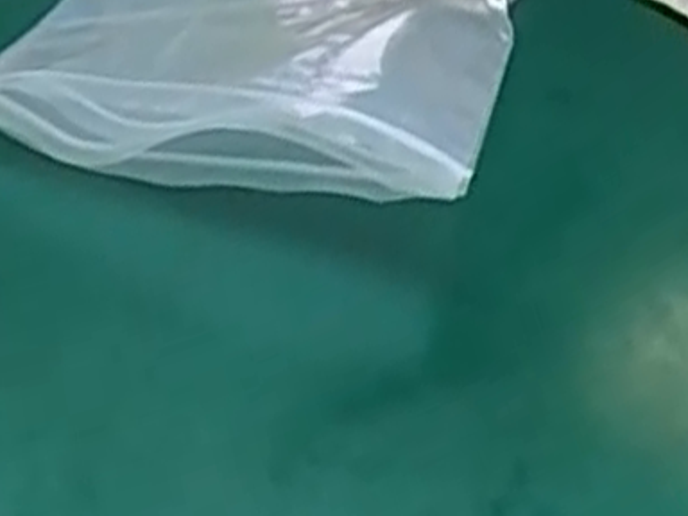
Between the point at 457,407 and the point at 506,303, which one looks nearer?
the point at 457,407

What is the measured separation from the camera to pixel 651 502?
1.111 ft

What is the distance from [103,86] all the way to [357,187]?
0.08 metres

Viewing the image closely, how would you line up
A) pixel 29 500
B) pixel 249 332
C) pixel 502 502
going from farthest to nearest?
pixel 249 332, pixel 502 502, pixel 29 500

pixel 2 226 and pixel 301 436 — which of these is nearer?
pixel 301 436

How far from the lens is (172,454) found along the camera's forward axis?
319 millimetres

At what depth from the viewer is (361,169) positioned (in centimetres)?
39.0

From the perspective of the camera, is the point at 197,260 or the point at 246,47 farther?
the point at 246,47

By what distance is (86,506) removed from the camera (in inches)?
11.68

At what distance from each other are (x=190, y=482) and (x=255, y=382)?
43 mm

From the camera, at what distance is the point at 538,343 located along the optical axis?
1.248 feet

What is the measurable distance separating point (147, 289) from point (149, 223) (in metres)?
0.03

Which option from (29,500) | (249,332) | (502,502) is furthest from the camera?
(249,332)

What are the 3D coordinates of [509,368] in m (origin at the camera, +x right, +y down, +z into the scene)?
(0.045, 0.030, 0.373)

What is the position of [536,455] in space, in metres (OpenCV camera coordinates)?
(0.048, 0.050, 0.345)

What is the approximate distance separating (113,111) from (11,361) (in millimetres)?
96

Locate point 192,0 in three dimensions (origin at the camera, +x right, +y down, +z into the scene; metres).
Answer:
(-0.054, -0.091, 0.474)

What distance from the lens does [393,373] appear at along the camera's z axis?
368 millimetres

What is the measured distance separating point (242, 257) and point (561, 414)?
100 millimetres

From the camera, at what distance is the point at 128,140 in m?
0.39

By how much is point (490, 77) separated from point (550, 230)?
0.167ft

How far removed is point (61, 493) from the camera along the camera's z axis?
0.30m

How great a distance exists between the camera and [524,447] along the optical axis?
13.66 inches
